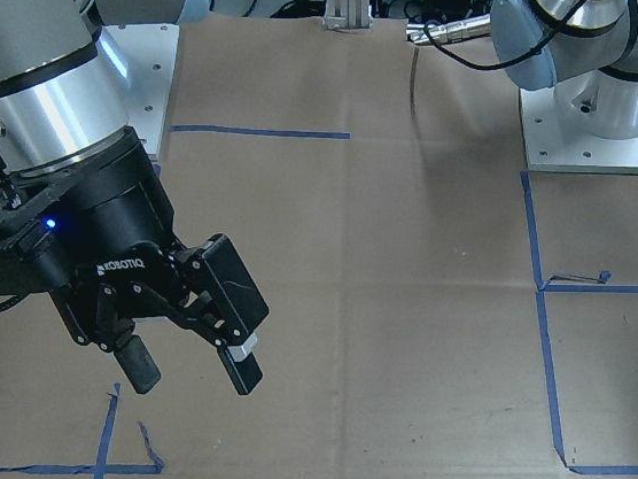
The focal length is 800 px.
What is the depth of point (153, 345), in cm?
91.6
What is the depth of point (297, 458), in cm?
85.9
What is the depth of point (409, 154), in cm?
108.7
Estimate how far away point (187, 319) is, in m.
0.488
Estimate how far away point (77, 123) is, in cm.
42.7
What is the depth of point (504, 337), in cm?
94.8
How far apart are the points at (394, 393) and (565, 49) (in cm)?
43.2
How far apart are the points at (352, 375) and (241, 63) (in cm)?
53.5
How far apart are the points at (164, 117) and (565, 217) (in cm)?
55.5
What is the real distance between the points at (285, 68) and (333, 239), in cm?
32.1
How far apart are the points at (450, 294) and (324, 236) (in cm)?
17.5
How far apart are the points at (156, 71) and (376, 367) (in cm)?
55.4
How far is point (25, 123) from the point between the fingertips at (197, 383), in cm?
20.1
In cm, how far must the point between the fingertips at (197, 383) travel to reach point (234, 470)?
31.6
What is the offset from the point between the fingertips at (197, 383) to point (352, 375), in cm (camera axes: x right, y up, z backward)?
8.4, -0.5, -36.1
